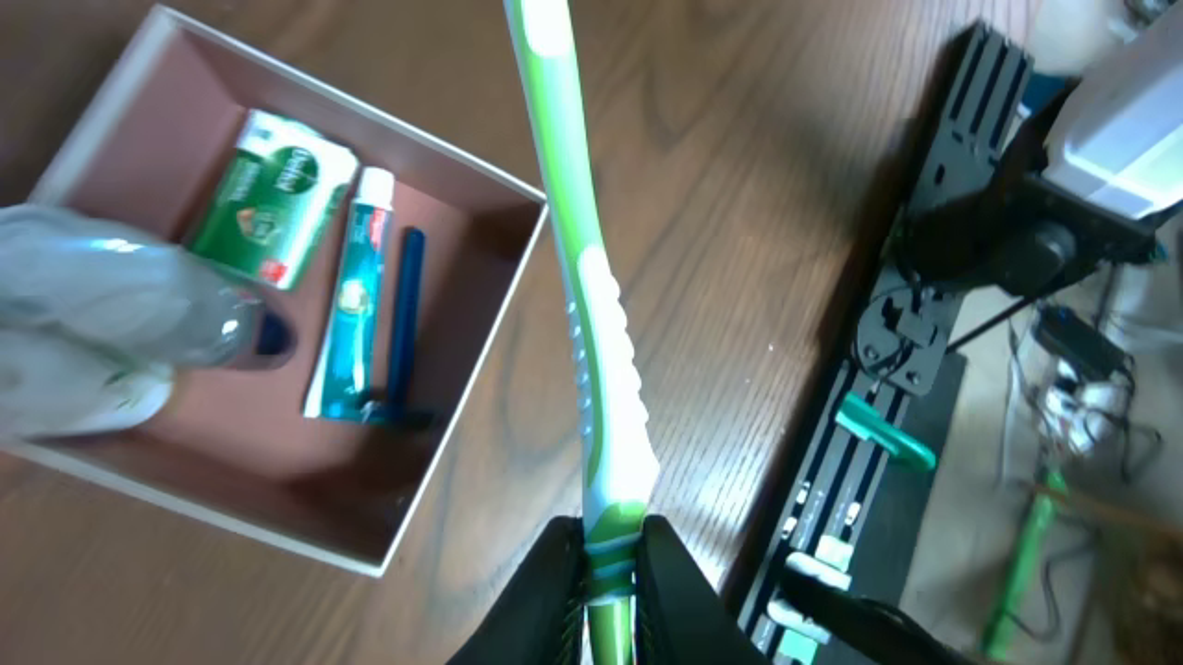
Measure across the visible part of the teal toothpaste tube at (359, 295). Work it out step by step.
Physical size ≈ 14.3 cm
Endpoints: (335, 418), (384, 170)
Size in the image = √((384 − 335)² + (418 − 170)²) = 253 px
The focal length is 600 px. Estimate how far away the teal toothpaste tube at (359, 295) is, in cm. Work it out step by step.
Distance from the camera = focal length × physical size / size in the image = 600 × 14.3 / 253 = 33.9 cm
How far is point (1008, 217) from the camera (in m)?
0.328
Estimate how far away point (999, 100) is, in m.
0.454
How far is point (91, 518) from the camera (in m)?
0.310
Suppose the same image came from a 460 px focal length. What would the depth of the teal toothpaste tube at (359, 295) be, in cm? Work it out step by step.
Distance from the camera = focal length × physical size / size in the image = 460 × 14.3 / 253 = 26.0 cm
